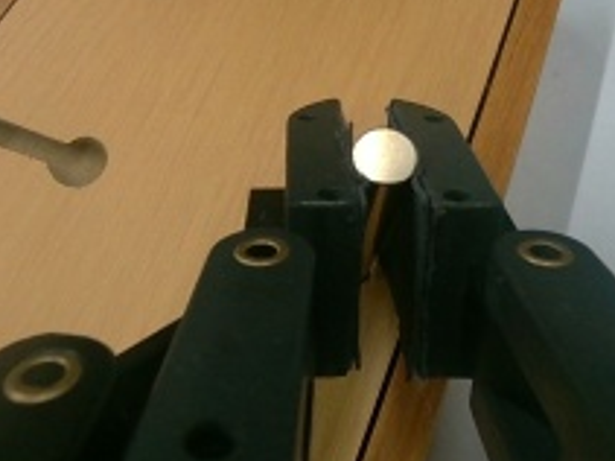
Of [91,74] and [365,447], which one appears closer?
[365,447]

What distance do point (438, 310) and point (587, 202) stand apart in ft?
0.20

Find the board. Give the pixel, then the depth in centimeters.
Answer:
(144, 59), 12.4 centimeters

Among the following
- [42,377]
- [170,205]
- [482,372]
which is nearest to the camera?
[42,377]

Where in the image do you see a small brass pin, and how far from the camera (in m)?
[383,153], 0.093 m

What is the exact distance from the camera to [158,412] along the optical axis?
0.05 metres

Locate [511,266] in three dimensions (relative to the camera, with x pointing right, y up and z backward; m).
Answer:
(0.023, -0.004, -0.072)

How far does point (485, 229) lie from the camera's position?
81 millimetres

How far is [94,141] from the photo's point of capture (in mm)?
115

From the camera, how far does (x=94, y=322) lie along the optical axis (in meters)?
0.10

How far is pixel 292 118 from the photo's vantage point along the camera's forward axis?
4.12 inches

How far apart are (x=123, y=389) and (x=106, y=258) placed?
47mm

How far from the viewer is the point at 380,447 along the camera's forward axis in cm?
9.4

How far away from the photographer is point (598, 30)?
0.488 feet

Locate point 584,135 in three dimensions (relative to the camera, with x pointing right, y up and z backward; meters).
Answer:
(0.061, 0.021, -0.136)

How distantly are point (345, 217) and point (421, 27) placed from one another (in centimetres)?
6.3

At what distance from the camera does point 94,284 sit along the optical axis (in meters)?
0.10

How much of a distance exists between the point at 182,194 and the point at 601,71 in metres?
0.10

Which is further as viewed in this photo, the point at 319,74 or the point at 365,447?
the point at 319,74
